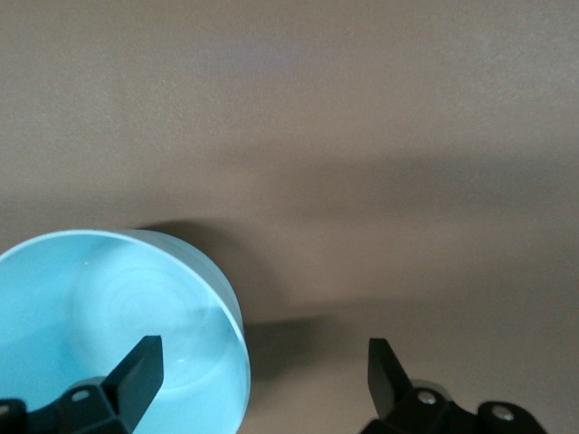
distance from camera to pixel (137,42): 154 millimetres.
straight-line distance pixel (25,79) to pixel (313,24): 134 millimetres.
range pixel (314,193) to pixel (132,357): 101 millimetres.
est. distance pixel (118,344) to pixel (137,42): 150 millimetres.
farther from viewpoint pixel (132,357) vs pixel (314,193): Pixel (314,193).
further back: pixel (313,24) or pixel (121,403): Pixel (313,24).
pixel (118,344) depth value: 183 millimetres.
